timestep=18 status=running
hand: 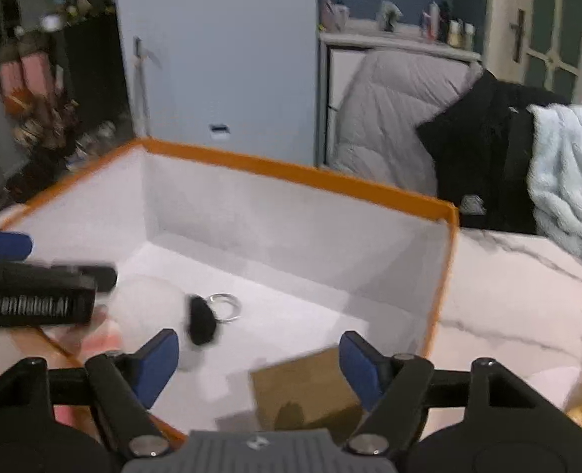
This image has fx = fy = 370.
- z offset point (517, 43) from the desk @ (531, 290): 92.6 centimeters
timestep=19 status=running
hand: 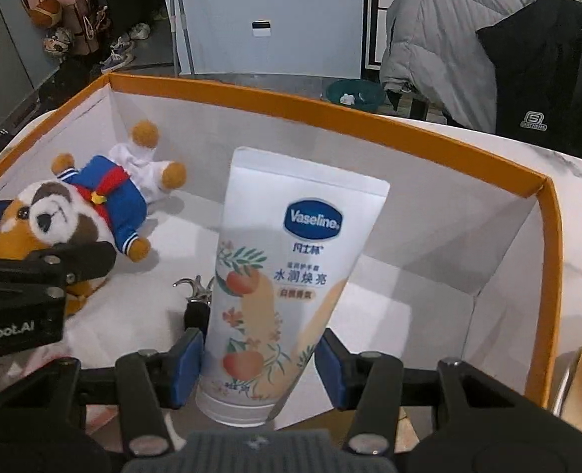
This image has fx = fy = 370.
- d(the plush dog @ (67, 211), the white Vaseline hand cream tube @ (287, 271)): 12.0 centimeters
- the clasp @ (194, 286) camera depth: 24.0 centimeters
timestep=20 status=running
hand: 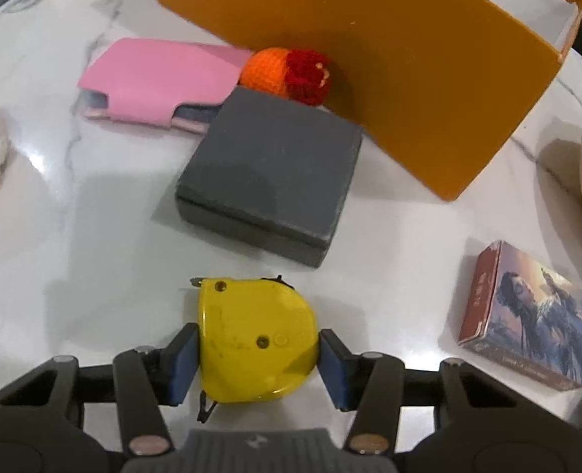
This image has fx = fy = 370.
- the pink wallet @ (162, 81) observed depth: 19.8 centimeters
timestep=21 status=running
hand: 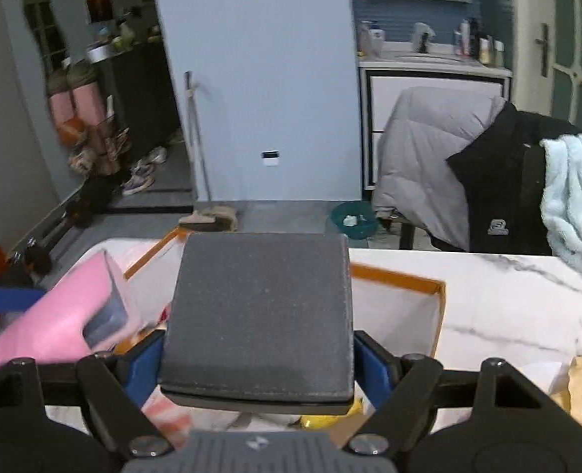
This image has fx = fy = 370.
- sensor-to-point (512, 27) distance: 133.9 centimeters
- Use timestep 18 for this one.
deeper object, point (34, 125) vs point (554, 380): point (34, 125)
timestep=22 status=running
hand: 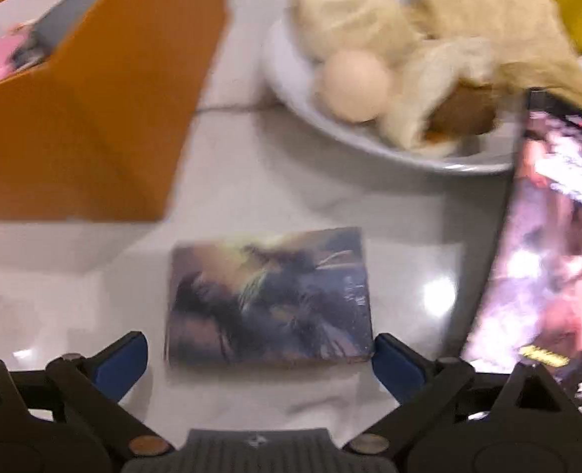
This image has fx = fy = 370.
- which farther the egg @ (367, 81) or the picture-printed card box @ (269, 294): the egg
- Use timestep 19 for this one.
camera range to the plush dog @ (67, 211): 15.6 centimeters
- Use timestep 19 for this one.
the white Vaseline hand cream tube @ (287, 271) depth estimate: 10.2 centimeters
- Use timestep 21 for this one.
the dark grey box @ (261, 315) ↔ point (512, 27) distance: 191.7 centimeters
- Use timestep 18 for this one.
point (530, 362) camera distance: 26.6 centimeters
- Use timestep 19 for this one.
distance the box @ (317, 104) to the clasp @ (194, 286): 13.9 centimeters
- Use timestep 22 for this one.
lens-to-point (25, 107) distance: 11.4 centimeters
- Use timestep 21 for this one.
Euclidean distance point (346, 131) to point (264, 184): 53.8 centimeters
